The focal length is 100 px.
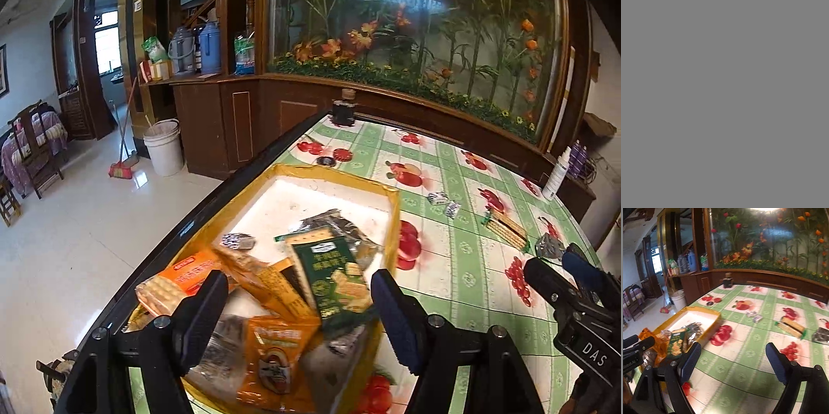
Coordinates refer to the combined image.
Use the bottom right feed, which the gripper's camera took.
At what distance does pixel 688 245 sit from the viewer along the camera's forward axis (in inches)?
63.53

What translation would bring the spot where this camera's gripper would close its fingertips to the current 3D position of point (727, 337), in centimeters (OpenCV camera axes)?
(-0.5, 3.2, 15.3)

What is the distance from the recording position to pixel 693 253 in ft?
4.45

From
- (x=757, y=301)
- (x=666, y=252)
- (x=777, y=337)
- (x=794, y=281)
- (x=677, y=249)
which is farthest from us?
(x=677, y=249)

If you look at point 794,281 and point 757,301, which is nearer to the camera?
point 757,301

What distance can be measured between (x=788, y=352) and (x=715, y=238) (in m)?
1.55

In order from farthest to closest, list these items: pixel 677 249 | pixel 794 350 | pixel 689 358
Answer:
1. pixel 677 249
2. pixel 794 350
3. pixel 689 358

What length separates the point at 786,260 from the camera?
91.2 cm

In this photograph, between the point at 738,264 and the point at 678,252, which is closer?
the point at 738,264

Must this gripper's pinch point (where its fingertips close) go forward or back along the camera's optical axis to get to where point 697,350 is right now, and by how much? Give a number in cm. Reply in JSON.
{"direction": "back", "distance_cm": 2.8}

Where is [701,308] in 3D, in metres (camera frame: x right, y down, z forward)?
(-0.088, -0.008, 0.347)

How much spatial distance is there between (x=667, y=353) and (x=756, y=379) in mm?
212

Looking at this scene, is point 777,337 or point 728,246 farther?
point 728,246

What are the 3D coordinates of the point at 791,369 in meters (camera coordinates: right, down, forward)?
(0.053, 0.046, 0.055)

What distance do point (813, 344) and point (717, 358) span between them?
28.9 centimetres

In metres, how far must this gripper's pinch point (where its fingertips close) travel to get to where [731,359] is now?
0.12

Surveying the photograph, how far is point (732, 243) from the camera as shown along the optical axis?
3.578 ft

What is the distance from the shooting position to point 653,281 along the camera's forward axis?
108.05 inches

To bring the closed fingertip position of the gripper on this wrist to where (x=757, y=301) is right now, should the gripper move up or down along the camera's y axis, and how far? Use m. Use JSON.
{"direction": "up", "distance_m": 0.090}

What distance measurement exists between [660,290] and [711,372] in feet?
12.89

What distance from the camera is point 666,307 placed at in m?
2.10

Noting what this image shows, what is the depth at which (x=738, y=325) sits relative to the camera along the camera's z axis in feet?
1.03

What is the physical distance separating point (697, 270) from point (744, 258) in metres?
0.79

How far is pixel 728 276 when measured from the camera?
58.8cm

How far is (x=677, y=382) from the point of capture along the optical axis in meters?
0.05

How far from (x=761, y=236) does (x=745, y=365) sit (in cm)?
128.8

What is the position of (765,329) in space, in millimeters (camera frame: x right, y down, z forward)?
(125, 56, 286)
